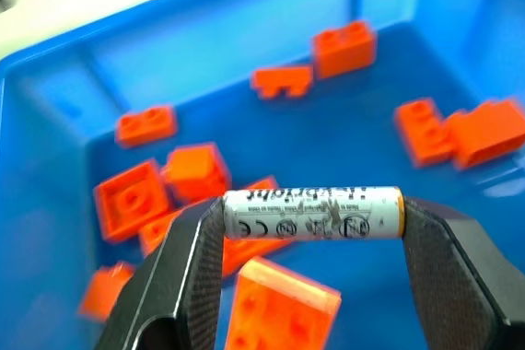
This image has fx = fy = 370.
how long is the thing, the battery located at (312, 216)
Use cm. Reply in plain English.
That's around 5 centimetres.
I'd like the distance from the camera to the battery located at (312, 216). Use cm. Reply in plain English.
The depth is 10 centimetres.
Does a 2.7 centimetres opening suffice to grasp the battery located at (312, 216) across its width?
yes
